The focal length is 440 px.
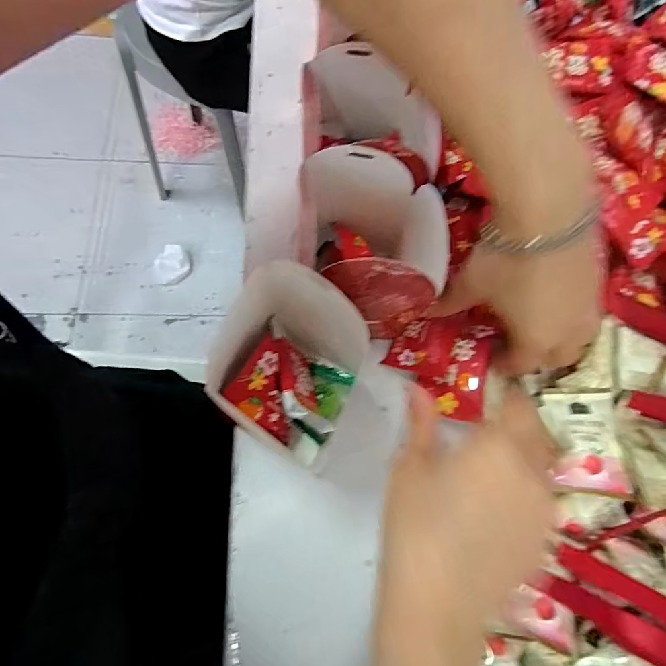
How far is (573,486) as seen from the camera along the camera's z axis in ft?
0.934

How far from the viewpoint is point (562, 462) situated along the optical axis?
28.8 centimetres

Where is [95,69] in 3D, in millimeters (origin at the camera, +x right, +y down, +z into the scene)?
(-637, -707, 1172)

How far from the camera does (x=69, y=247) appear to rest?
1130 millimetres

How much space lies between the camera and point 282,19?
445mm

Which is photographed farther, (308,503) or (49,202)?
(49,202)

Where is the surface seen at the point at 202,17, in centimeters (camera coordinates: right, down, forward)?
(-19.6, -47.3, 65.8)

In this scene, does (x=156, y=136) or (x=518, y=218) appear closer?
(x=518, y=218)

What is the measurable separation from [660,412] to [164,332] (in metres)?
1.028

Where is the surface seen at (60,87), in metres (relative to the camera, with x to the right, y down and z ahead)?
(-0.732, -0.659, 1.173)

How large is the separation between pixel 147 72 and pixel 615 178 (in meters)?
0.859

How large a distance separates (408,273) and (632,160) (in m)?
0.232

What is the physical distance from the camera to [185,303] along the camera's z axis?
1.103 meters

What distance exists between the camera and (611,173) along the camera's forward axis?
0.330m

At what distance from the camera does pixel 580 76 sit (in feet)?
1.210

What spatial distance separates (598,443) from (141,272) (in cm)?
107.9

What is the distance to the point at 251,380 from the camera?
10.86 inches

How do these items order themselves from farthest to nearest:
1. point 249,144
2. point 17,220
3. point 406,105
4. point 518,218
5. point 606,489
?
point 17,220, point 249,144, point 406,105, point 606,489, point 518,218

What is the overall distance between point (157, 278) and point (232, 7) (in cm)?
64.2

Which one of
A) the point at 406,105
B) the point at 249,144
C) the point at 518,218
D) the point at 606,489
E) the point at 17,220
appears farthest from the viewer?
the point at 17,220

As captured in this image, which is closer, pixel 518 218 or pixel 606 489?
pixel 518 218

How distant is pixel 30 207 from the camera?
1.152 m

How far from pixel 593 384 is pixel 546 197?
0.528ft
